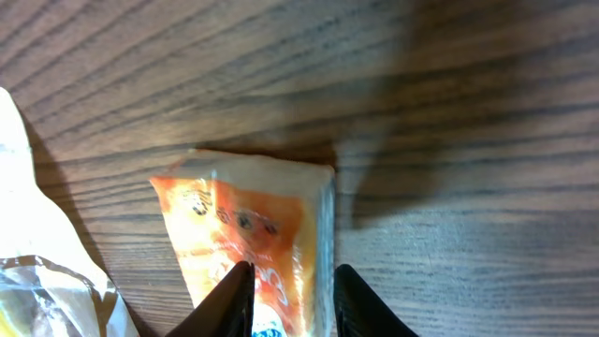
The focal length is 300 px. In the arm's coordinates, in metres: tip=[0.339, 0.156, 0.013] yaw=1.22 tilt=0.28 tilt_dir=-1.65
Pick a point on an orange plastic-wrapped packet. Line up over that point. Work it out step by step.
Orange plastic-wrapped packet: at (246, 204)
Spot straight below the gripper: (296, 278)
Gap right in the picture ≈ -0.014 m
Gap up in the picture ≈ 0.026 m
Picture right, in the arm's axes = (cos(yaw), sin(yaw)) = (cos(1.22), sin(1.22)) = (0.344, 0.939)
Picture up, in the arm's axes = (-sin(yaw), cos(yaw)) = (-0.939, 0.344)
Move = gap right × picture right + gap up × picture up = -0.014 × (0.344, 0.939) + 0.026 × (-0.939, 0.344) = (-0.029, -0.004) m
Goal = tip + move = (0.339, 0.156) + (-0.029, -0.004) = (0.310, 0.152) m
Length of the move = √((-0.029)² + (-0.004)²) = 0.029 m
Already lined up (within 0.02 m)? 0.029 ≥ 0.02, so no
